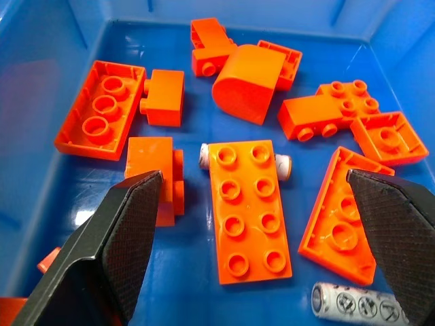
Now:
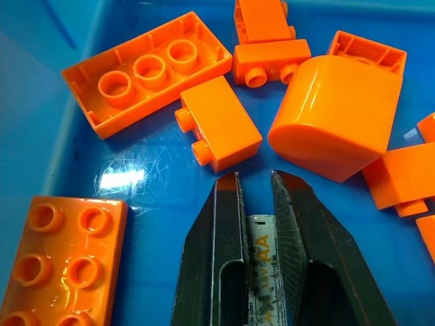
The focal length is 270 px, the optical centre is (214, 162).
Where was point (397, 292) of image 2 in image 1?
[300, 184]
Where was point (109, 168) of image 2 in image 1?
moved
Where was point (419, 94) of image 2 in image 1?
[316, 78]
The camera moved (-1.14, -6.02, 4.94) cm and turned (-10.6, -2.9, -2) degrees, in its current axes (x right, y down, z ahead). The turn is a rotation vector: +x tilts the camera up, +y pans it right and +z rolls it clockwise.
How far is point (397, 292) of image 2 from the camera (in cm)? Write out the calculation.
Match in image 1: (300, 184)
Lens distortion: small
Without the rotation = (300, 184) rotated by (10.6, 2.9, 2) degrees = (315, 137)
Shift in y = 137 - 292 = -155 px
Pixels from centre = 137 - 162 = -25 px
Depth = (focal length · move down - pixels from centre · move ahead) / shift = (270 · (-6.02) - (-25) · 4.94) / (-155) = (-1625.4 - (-123.5)) / (-155) = -1501.9 / (-155) = 9.7 cm
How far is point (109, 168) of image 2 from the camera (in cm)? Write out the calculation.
Match in image 1: it moved, so can't triangulate
Depth ≈ 10.5 cm
